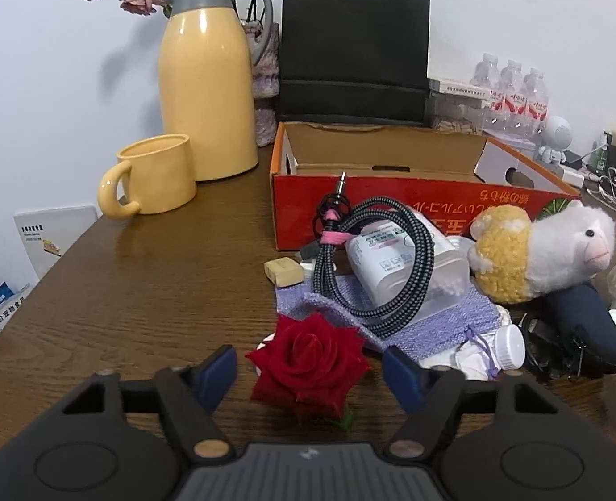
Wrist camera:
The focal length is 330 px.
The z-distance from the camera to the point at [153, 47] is 58.2 cm.
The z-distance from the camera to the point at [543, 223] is 20.6 cm.
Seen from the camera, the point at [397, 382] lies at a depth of 11.6 cm.
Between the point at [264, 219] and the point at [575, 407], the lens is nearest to the point at [575, 407].
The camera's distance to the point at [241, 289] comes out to 25.3 cm.
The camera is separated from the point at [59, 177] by 75.5 cm.
